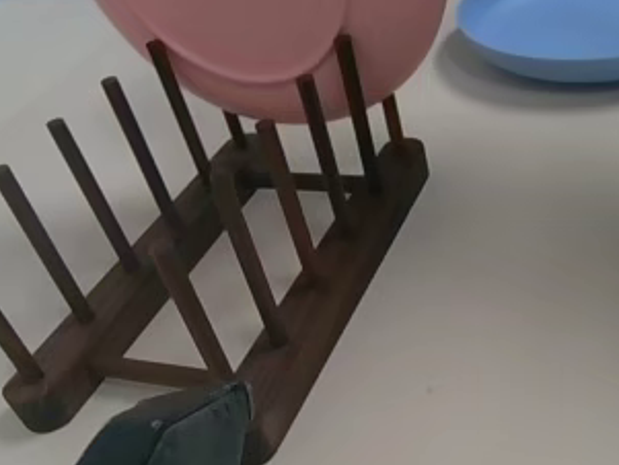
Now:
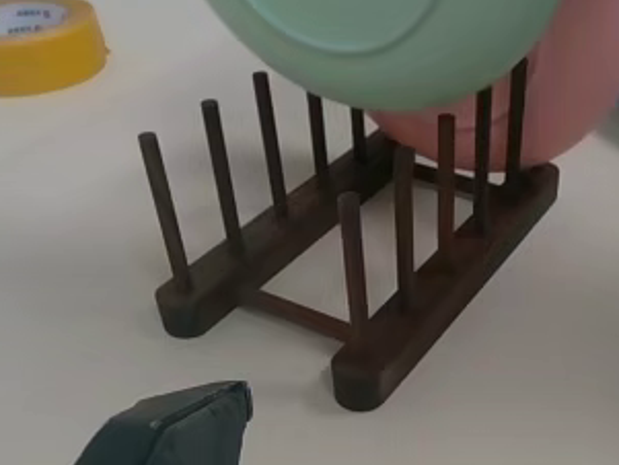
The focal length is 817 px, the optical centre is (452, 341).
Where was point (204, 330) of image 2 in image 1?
[71, 414]
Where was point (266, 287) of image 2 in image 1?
[129, 352]
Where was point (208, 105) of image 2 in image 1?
[0, 172]
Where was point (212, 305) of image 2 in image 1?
[74, 386]
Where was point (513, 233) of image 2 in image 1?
[385, 225]
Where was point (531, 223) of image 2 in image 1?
[405, 208]
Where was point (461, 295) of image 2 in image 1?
[339, 309]
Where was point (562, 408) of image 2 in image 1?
[471, 408]
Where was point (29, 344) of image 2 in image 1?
out of view
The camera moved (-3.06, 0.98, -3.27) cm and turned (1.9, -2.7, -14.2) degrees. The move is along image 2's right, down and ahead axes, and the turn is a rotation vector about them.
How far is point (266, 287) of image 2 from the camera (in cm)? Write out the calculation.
In image 1: (129, 352)
Lens distortion: small
With the camera's turn undone = (129, 352) rotated by (-1.9, 2.7, 14.2) degrees = (176, 305)
Parallax in x = 176 − 266 = -90 px
Pixels from centre = 176 − 452 = -276 px
Depth = (focal length × move right − pixels from centre × move ahead) ÷ parallax = (817 × (-3.06) − (-276) × (-3.27)) ÷ (-90) = (-2500.02 − 902.52) ÷ (-90) = -3402.54 ÷ (-90) = 37.8 cm
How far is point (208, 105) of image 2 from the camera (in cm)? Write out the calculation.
In image 1: (0, 172)
Lens distortion: too large to triangulate
Estimated depth ≈ 33.3 cm
